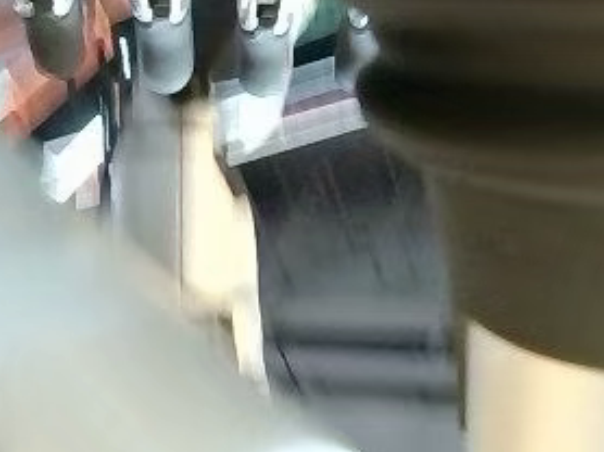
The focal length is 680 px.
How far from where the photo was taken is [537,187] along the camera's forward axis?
67 mm

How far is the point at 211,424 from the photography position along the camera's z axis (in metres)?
0.119

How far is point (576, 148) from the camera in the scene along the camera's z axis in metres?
0.062

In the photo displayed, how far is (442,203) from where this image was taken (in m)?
0.079

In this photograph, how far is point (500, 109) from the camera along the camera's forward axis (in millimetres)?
64

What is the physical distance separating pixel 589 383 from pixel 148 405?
6.8cm

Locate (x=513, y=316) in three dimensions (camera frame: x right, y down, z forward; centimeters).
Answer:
(2.4, 1.0, 8.2)

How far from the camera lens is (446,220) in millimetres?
81

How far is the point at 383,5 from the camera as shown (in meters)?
0.064

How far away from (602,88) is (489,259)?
2.4 cm

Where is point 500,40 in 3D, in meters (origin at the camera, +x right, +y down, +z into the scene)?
(0.017, -0.016, 0.061)

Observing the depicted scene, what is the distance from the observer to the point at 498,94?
0.064 metres

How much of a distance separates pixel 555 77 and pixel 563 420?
4.6 centimetres

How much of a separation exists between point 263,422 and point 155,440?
22 millimetres

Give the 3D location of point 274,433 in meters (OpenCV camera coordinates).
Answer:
(-0.005, 0.038, 0.125)

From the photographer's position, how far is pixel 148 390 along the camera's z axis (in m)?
0.117
